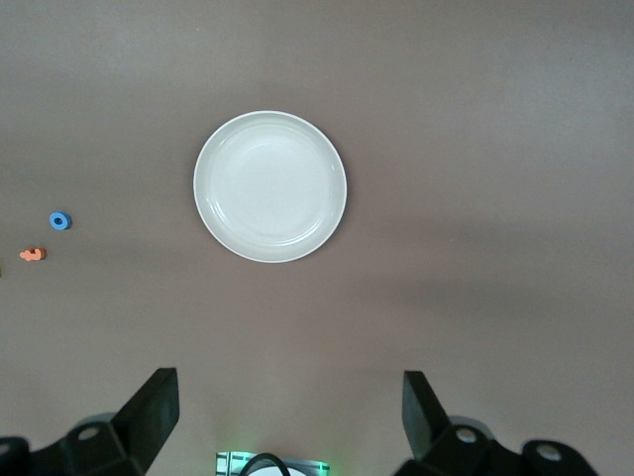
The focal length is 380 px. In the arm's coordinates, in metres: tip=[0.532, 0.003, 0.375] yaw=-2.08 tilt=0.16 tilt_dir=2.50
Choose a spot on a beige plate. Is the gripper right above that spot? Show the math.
Beige plate: pixel (269, 186)
Where the gripper would land: (314, 209)
Gap right in the image ≈ -0.060 m
Gap up in the image ≈ 0.031 m
Image right, in the arm's axes = (cos(yaw), sin(yaw)) = (cos(-2.08), sin(-2.08)) = (-0.487, -0.873)
Image up, in the arm's axes = (-sin(yaw), cos(yaw)) = (0.873, -0.487)
Move = gap right × image right + gap up × image up = -0.060 × (-0.487, -0.873) + 0.031 × (0.873, -0.487) = (0.056, 0.037) m
Goal = tip + move = (0.532, 0.003) + (0.056, 0.037) = (0.588, 0.040) m
Distance to move = √(0.056² + 0.037²) = 0.067 m
Lined up (within 0.02 m)? 0.067 ≥ 0.02, so no
